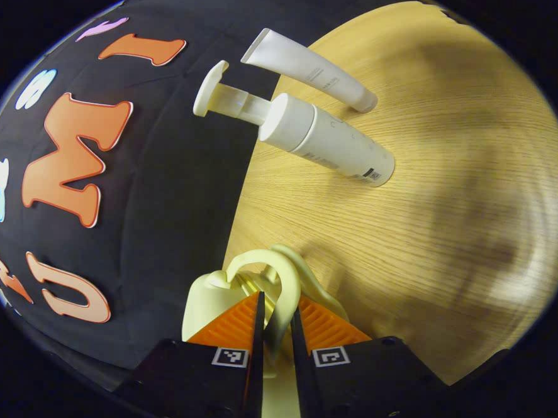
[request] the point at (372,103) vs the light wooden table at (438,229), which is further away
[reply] the point at (372,103)
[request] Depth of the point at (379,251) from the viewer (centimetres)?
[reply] 15.8 centimeters
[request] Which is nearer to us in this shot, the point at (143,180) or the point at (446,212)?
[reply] the point at (446,212)
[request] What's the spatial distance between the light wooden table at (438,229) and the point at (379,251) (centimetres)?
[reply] 5.9 centimeters
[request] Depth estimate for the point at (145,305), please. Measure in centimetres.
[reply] 46.8 centimeters
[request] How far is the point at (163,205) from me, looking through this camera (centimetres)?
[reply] 47.9 centimeters
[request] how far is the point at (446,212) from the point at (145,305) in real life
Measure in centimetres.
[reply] 74.5 centimeters
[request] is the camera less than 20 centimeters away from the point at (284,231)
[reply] no
